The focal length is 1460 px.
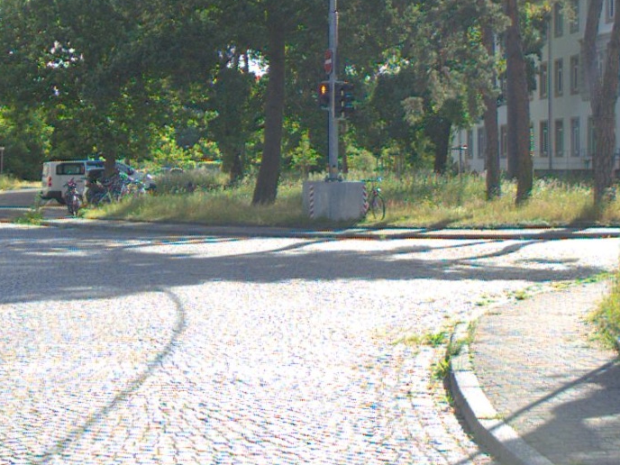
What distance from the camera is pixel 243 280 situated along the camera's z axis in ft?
65.1

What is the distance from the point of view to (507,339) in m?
12.9

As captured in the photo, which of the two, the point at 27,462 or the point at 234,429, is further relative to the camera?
the point at 234,429

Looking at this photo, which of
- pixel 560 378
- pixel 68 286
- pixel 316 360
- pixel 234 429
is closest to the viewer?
pixel 234 429

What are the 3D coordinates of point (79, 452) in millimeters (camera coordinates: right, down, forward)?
(-1246, 1137, 7845)

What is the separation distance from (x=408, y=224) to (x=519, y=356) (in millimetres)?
24050

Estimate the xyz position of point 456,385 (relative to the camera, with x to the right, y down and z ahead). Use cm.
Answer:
(109, 109, 1115)

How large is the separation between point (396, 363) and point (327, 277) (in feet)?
27.8

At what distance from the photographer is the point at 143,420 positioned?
8.86 meters

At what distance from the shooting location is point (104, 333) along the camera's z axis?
13.3 metres

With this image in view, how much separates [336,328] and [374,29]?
31.3 meters

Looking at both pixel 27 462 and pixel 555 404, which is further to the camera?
pixel 555 404

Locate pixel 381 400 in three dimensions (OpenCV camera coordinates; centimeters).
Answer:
(48, 110, 1015)

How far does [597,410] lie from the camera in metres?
9.19

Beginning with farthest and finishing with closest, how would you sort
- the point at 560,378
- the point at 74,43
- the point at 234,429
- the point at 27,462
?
the point at 74,43 → the point at 560,378 → the point at 234,429 → the point at 27,462

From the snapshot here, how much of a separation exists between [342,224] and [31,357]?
24497 mm

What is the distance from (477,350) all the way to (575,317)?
301 cm

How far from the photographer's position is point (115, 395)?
9782 millimetres

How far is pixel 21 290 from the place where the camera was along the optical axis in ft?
58.4

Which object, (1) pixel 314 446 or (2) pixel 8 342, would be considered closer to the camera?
(1) pixel 314 446

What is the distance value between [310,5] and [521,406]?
34694 mm

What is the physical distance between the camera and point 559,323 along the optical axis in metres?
14.2

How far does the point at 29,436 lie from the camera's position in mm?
8107
